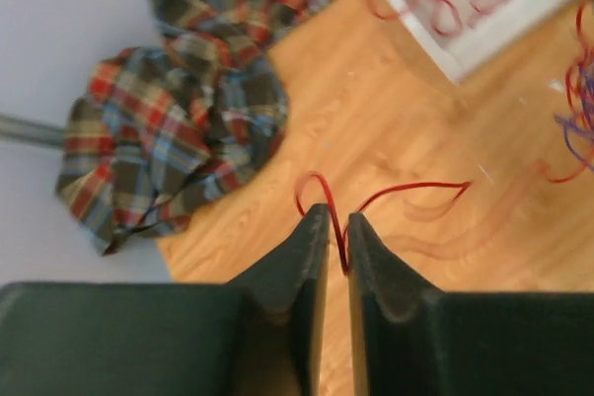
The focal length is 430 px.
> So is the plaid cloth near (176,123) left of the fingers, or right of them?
Left
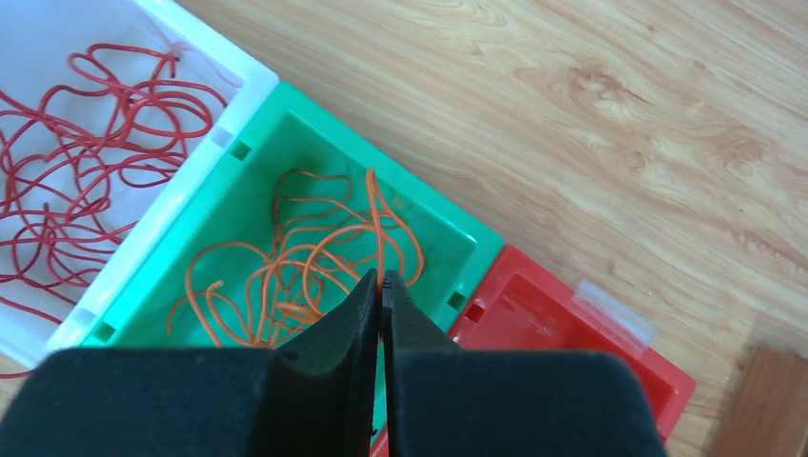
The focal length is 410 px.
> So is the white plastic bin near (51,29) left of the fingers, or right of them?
Left
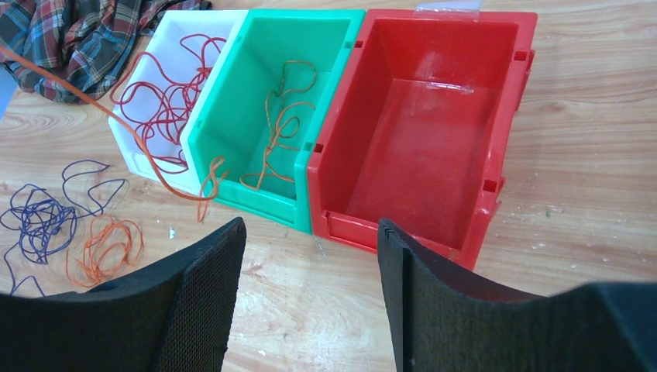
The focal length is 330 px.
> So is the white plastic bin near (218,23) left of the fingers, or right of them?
Left
